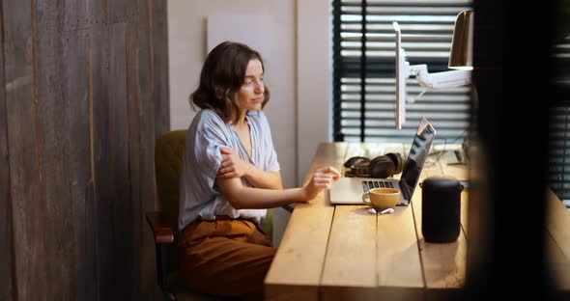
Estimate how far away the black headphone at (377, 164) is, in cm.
257.6
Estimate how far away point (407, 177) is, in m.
2.330
